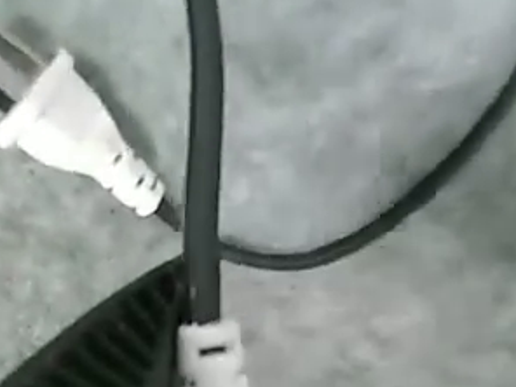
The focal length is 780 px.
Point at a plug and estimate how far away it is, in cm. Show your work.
Location: (56, 121)
Opposite edges: (25, 151), (99, 98)
Span in the image = sqrt((99 - 25)^2 + (151 - 98)^2) = 91 px
Actual span: about 1.9 cm
Depth = focal length * actual span / span in the image = 780 * 1.9 / 91 = 16.3 cm
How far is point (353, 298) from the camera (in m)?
0.20
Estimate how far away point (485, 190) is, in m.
0.19
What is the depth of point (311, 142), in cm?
18.5
